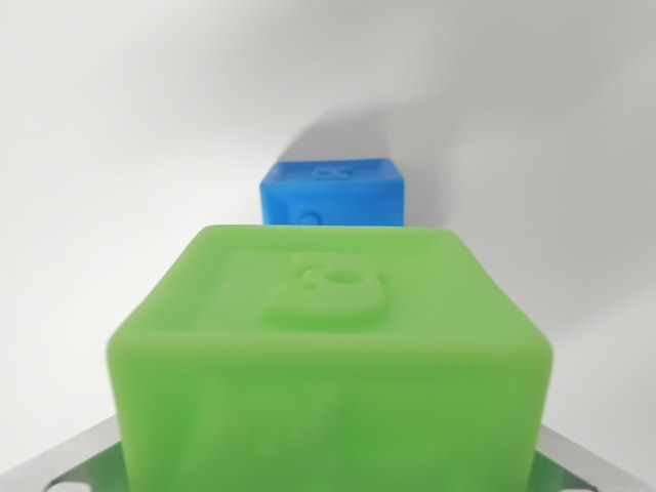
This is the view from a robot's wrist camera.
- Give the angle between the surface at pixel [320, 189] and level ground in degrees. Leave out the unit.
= 3
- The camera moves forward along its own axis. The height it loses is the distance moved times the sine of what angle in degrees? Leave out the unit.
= 73
